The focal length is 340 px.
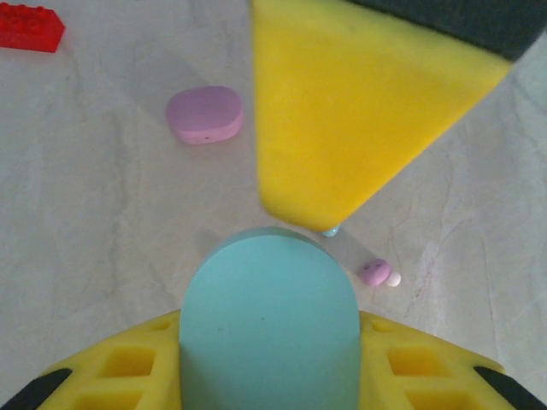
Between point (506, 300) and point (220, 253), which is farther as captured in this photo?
point (506, 300)

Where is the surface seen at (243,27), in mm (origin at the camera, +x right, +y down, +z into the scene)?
(-24, -170, 318)

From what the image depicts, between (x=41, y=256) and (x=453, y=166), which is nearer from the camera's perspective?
(x=41, y=256)

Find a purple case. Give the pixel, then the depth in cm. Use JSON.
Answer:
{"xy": [205, 114], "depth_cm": 25.7}

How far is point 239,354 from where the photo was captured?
7.1 centimetres

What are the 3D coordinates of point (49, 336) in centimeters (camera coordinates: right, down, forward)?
(-14.8, 8.8, 22.4)

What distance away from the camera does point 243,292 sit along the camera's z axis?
0.072 meters

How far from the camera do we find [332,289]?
73 mm

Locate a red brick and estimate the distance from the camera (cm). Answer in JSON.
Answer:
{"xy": [30, 27], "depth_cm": 28.9}

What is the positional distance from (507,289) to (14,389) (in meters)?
0.340

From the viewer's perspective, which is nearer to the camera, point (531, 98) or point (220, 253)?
point (220, 253)

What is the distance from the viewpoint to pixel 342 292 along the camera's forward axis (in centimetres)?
7.3

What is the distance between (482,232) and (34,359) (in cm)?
32.8

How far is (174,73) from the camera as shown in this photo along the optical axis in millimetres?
299

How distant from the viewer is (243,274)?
0.072 m

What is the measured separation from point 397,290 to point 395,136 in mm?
216

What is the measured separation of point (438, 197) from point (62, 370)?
26.6cm

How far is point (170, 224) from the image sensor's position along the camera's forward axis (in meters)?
0.251

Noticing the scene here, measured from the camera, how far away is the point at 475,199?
261 millimetres
